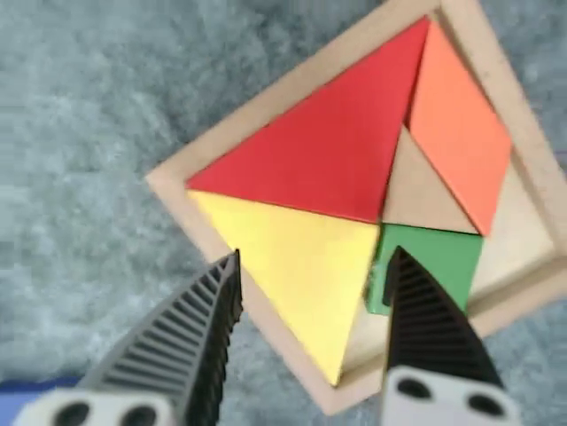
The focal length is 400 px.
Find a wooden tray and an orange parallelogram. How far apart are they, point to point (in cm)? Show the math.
Wooden tray: at (164, 179), depth ≈ 12.8 cm
Orange parallelogram: at (457, 133), depth ≈ 12.4 cm
Gap in the image plane ≈ 9.2 cm
Depth gap = 12.8 - 12.4 = 0.4 cm
Total distance = sqrt(gap in the image plane^2 + depth gap^2) = sqrt(9.2^2 + 0.4^2) = 9.2 cm
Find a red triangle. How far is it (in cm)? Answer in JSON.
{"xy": [328, 152], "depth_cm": 12.6}
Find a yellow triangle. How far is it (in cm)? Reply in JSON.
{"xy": [293, 263], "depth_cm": 14.0}
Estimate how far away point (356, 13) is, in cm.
11.8
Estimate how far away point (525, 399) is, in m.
0.163
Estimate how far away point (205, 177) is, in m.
0.129
